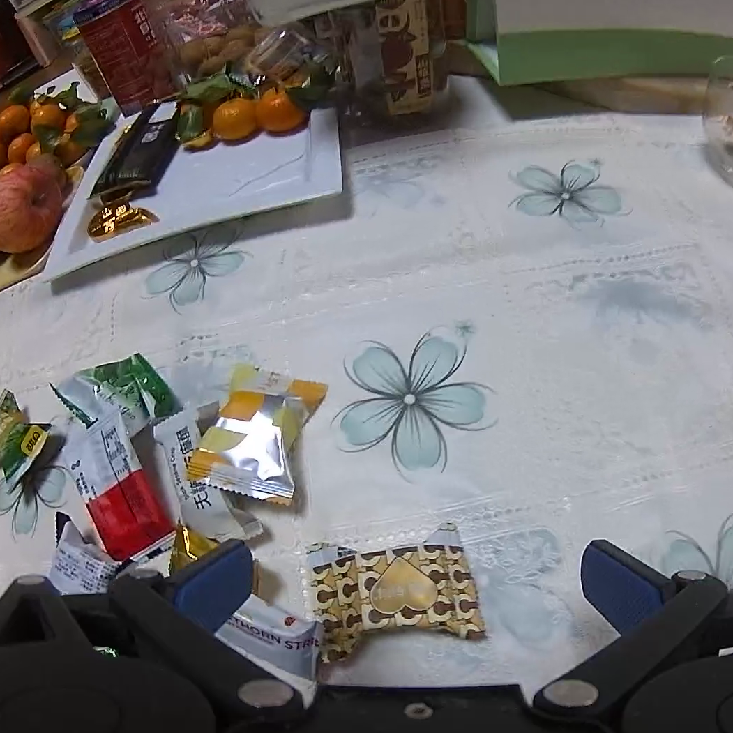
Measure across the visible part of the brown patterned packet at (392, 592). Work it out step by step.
Actual span ~ 6.9 cm
Endpoints: (313, 605), (472, 579)
Apparent span = sqrt((472 - 313)**2 + (605 - 579)**2) = 161 px
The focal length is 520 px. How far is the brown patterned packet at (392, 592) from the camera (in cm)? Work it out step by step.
Depth = focal length * actual span / apparent span = 520 * 6.9 / 161 = 22.3 cm
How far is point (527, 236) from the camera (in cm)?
29.6
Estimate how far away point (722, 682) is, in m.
0.052
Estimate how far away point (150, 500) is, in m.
0.229
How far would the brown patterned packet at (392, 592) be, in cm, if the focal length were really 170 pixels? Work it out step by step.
Depth = focal length * actual span / apparent span = 170 * 6.9 / 161 = 7.3 cm
